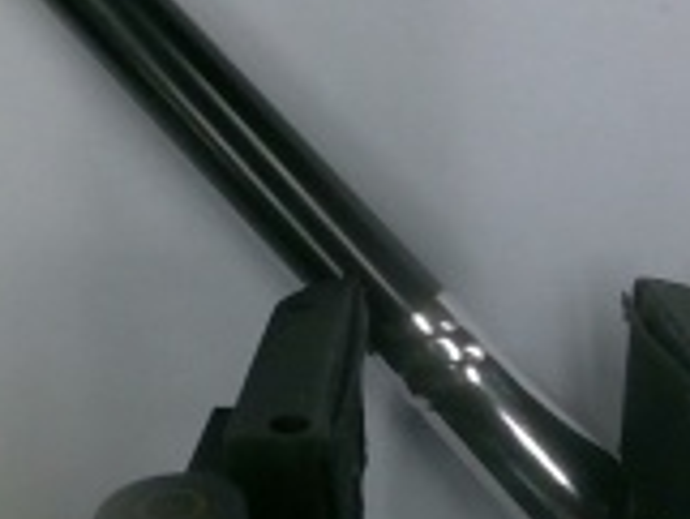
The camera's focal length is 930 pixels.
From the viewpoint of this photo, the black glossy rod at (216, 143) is 11 cm away.
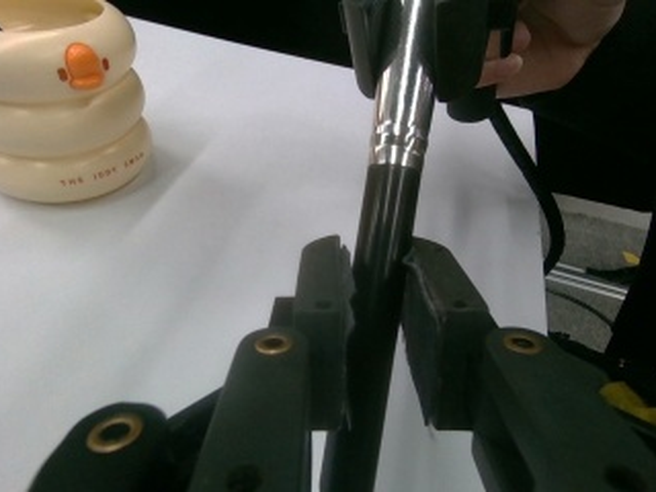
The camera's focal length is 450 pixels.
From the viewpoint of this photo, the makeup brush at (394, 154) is 9 cm away.
